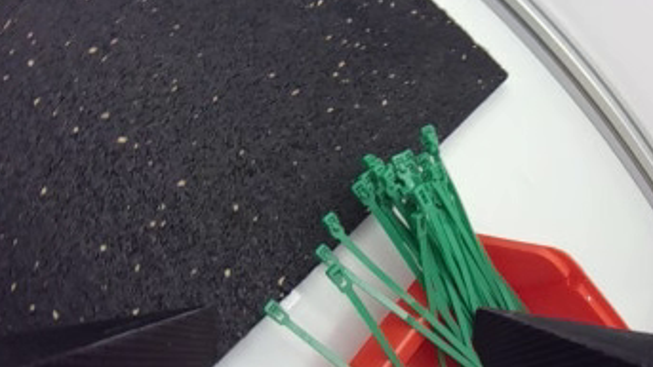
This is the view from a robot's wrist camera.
estimated depth of the spot at pixel <286, 75>: 34.8 cm
camera range to the spot at pixel <471, 204>: 36.4 cm
distance from camera to the spot at pixel <423, 105>: 37.2 cm
the spot at pixel <107, 103> depth value: 30.4 cm
depth at the spot at pixel <233, 191>: 30.7 cm
the spot at pixel <214, 251> depth: 29.0 cm
the spot at pixel <423, 105> / the spot at pixel <107, 103> distance: 26.5 cm
